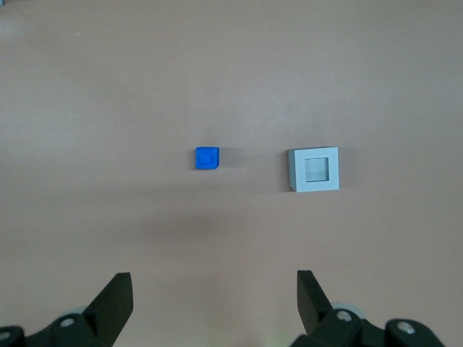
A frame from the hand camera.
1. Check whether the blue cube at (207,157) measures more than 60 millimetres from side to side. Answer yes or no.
no
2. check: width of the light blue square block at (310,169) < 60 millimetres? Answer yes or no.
no
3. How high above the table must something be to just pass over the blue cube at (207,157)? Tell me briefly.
Its top is 74 millimetres up.
